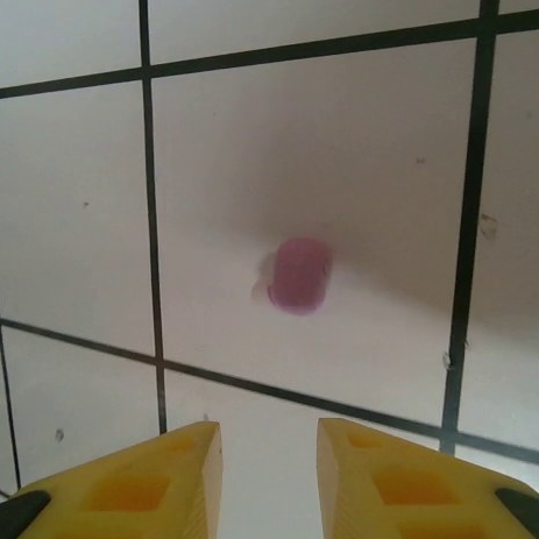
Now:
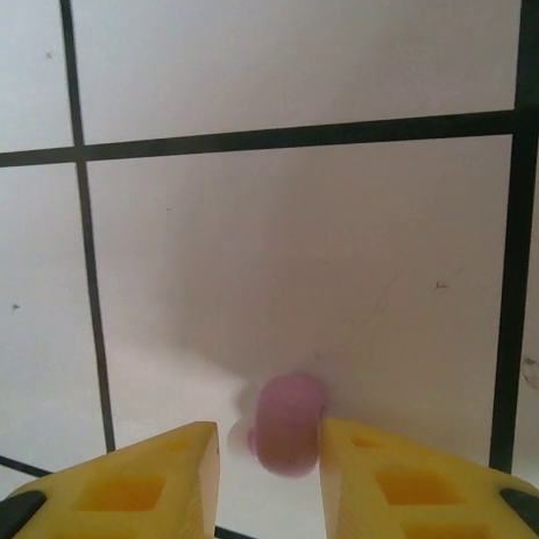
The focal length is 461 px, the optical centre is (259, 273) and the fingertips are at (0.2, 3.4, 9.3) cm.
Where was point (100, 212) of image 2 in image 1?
[160, 120]
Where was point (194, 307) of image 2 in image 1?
[231, 192]
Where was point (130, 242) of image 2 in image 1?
[183, 143]
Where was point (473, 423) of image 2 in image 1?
[441, 276]
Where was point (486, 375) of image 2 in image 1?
[452, 231]
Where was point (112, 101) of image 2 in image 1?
[173, 28]
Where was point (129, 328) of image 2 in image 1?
[178, 214]
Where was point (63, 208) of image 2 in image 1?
[130, 119]
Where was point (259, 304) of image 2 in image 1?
[280, 184]
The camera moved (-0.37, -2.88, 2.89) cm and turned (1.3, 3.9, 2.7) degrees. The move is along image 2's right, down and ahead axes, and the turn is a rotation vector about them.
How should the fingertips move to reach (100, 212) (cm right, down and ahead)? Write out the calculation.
In image 1: (160, 120)
Lens distortion: small
Without the rotation = (160, 120) rotated by (-1.3, -3.9, -2.7) degrees = (120, 135)
Parallax in y = 135 - 212 = -77 px
Pixels from centre = 135 - 273 = -138 px
Depth = (focal length * move down - pixels from centre * move ahead) / parallax = (461 * (-2.88) - (-138) * 2.89) / (-77) = (-1327.68 - (-398.82)) / (-77) = -928.86 / (-77) = 12.1 cm
Right of the camera = (x - centre x) * depth / focal length = (100 - 259) * 12.1 / 461 = -4.2 cm
Down from the camera = (y - centre y) * depth / focal length = (212 - 273) * 12.1 / 461 = -1.6 cm
Offset = (right, down, depth) - fingertips = (-4.2, -1.6, 12.1) - (0.2, 3.4, 9.3) = (-4.4, -5.0, 2.8) cm
Between the fingers? no
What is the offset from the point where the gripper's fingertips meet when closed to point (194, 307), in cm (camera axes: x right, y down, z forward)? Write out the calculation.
In image 1: (231, 192)
Lens distortion: small
Without the rotation = (231, 192) rotated by (-1.3, -3.9, -2.7) degrees = (196, 204)
Parallax in y = 204 - 307 = -103 px
Pixels from centre = 204 - 273 = -69 px
Depth = (focal length * move down - pixels from centre * move ahead) / parallax = (461 * (-2.88) - (-69) * 2.89) / (-103) = (-1327.68 - (-199.41)) / (-103) = -1128.27 / (-103) = 11.0 cm
Right of the camera = (x - centre x) * depth / focal length = (194 - 259) * 11.0 / 461 = -1.6 cm
Down from the camera = (y - centre y) * depth / focal length = (307 - 273) * 11.0 / 461 = 0.8 cm
Offset = (right, down, depth) - fingertips = (-1.6, 0.8, 11.0) - (0.2, 3.4, 9.3) = (-1.8, -2.6, 1.7) cm
Between the fingers? no
